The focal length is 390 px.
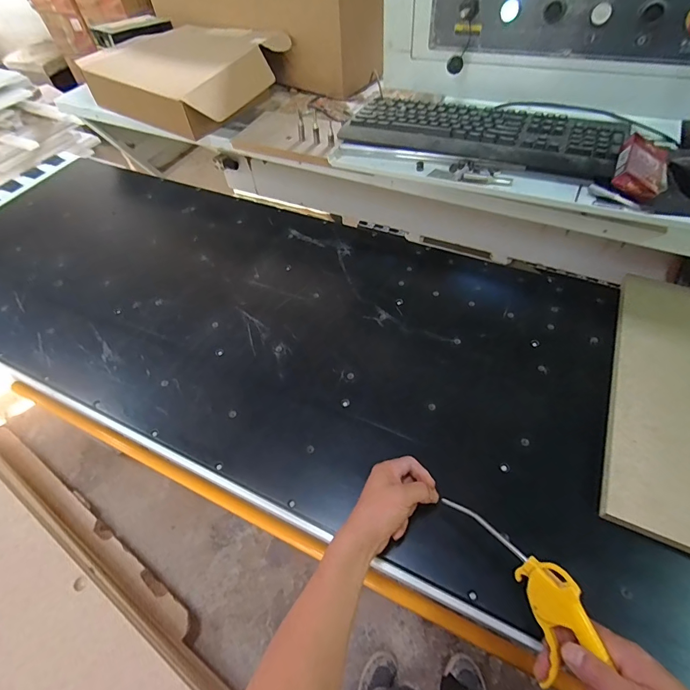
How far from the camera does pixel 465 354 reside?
2.216 feet

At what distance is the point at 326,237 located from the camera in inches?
34.80

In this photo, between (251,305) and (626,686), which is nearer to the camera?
(626,686)

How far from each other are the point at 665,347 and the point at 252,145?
87.1 cm

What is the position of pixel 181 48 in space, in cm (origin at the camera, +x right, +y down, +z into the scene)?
(-41.0, -74.6, 98.5)

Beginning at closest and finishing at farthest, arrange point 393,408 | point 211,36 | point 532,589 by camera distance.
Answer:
point 532,589, point 393,408, point 211,36

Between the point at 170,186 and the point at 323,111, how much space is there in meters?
0.457

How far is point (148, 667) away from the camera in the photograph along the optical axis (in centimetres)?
91.4

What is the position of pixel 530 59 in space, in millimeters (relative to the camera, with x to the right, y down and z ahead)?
(315, -484, 664)

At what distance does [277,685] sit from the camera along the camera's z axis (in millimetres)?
322

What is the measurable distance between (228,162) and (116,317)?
757 mm

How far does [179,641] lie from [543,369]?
1259 millimetres

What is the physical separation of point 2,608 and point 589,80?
68.16 inches

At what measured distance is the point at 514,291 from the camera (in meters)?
0.758

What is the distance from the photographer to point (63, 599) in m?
1.002

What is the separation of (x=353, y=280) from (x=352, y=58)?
0.545 metres

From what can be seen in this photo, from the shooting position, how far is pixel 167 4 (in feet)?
3.724

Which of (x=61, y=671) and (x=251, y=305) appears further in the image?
(x=61, y=671)

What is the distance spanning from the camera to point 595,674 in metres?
0.341

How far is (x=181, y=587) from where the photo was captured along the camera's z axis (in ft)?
4.390

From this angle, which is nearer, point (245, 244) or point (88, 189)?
point (245, 244)

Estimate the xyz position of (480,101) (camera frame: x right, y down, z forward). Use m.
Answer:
(0.254, -0.458, 0.736)

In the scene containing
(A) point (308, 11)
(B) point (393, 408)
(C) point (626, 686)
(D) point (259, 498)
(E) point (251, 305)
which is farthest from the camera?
(A) point (308, 11)
